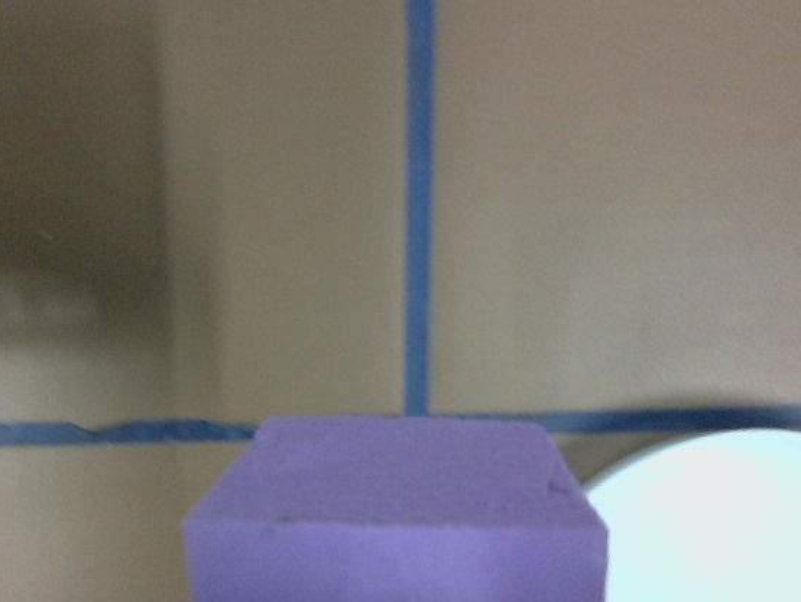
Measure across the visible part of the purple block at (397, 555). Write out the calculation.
Actual size ≈ 6.3 cm
Edge pixels: (187, 555), (606, 555)
Size in pixels = 606 − 187 = 419 px
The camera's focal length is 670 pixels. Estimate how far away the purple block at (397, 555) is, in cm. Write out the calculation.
Depth = focal length × actual size / size in pixels = 670 × 6.3 / 419 = 10.1 cm
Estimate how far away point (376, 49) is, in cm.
22.1
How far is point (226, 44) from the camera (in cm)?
22.0
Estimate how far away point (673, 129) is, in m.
0.23
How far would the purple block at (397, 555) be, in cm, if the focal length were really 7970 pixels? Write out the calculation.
Depth = focal length × actual size / size in pixels = 7970 × 6.3 / 419 = 119.8 cm
